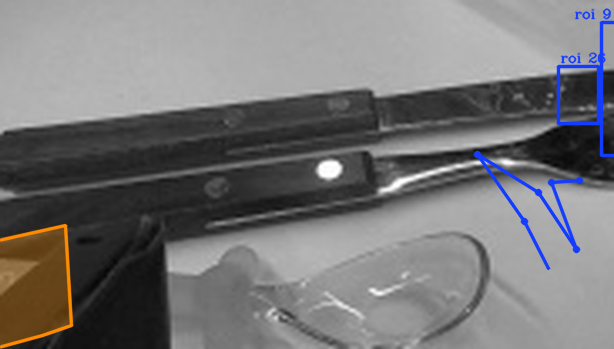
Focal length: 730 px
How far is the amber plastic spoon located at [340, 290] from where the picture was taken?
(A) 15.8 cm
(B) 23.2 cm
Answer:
(A) 15.8 cm
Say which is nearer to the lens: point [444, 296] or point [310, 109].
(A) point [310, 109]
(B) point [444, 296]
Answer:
(B) point [444, 296]
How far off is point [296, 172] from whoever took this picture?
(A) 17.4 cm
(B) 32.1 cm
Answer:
(A) 17.4 cm
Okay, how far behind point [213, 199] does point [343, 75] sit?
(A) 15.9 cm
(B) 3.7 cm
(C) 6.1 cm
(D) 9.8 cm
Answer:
(B) 3.7 cm
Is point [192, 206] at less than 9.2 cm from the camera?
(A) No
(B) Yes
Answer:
(A) No
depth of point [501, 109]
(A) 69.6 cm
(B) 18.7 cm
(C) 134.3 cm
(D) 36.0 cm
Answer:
(B) 18.7 cm
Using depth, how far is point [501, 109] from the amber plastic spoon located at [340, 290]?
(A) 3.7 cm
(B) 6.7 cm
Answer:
(B) 6.7 cm
